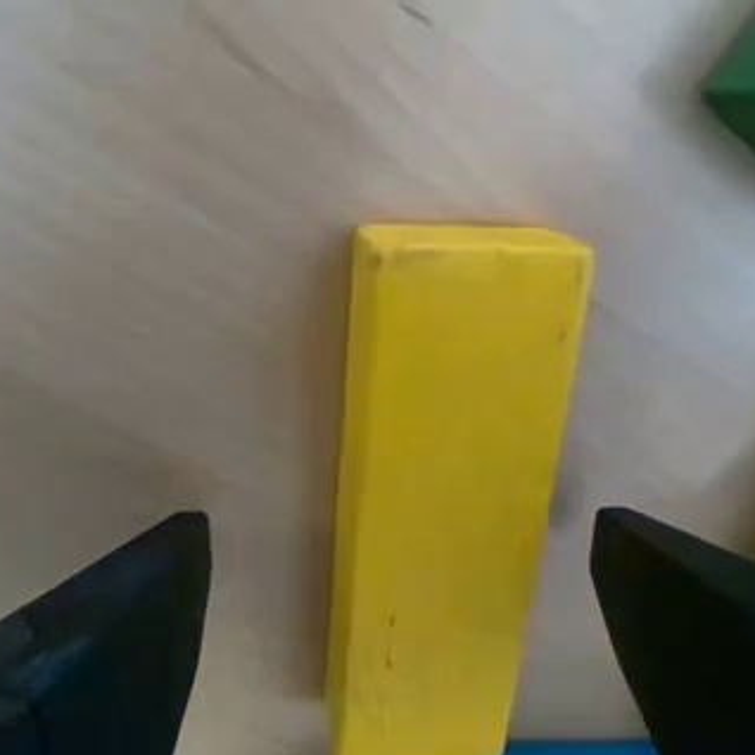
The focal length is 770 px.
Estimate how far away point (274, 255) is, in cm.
9.4
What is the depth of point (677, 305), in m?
0.10
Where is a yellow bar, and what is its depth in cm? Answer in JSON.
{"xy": [449, 487], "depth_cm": 9.3}
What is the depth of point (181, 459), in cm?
10.3
